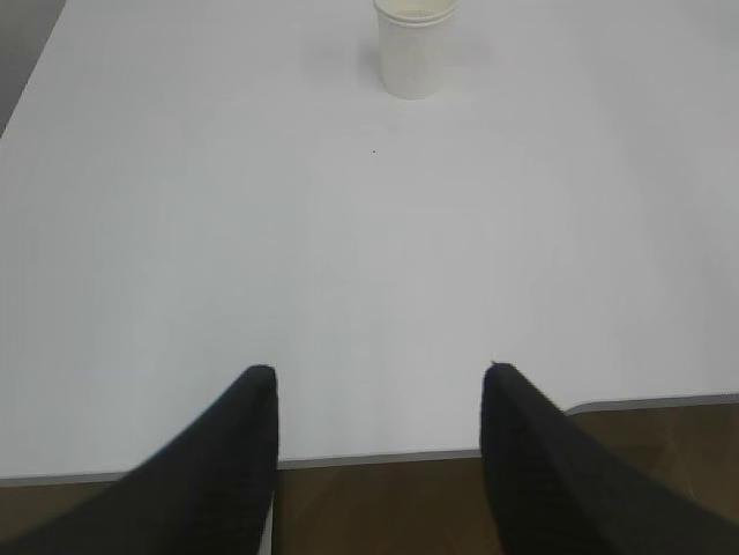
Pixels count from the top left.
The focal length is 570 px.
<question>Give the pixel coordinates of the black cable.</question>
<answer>no black cable visible</answer>
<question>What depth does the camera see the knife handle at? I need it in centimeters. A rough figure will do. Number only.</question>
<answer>no knife handle visible</answer>
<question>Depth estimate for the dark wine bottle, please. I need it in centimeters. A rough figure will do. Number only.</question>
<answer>not visible</answer>
